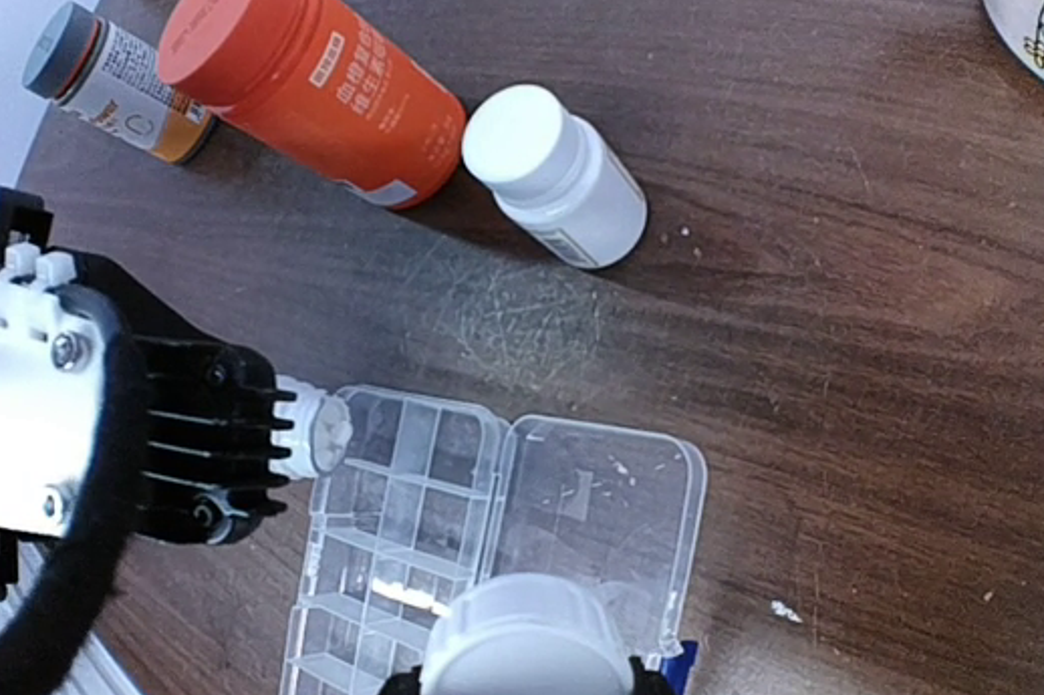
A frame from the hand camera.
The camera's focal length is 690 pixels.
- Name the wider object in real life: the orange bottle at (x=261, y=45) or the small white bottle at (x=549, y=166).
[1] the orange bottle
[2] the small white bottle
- [1] the orange bottle
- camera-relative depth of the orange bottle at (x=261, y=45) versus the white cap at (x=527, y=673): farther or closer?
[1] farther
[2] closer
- [1] farther
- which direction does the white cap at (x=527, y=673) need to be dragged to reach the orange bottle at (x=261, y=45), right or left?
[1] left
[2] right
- [1] left
